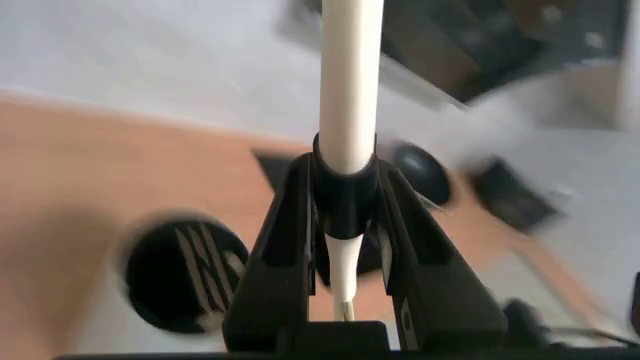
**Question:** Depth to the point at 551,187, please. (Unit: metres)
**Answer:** 1.62

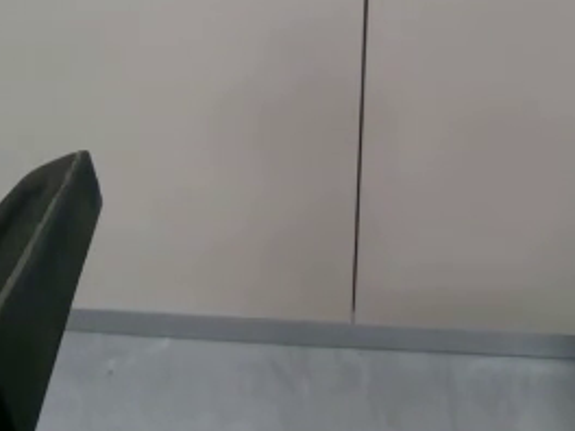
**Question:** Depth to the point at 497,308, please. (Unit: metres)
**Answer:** 0.78

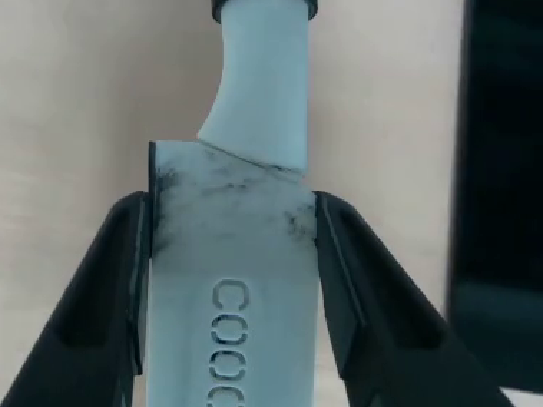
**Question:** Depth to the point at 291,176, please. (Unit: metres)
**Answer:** 0.13

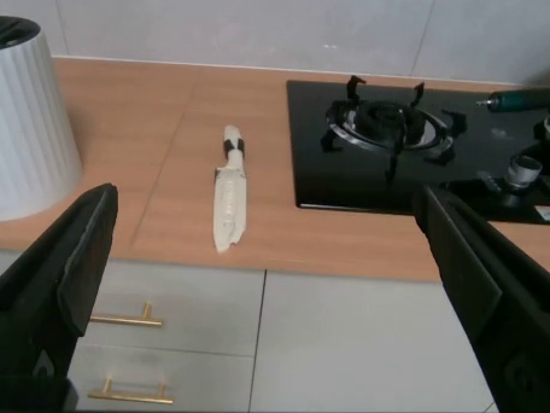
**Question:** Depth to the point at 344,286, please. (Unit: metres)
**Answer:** 0.48

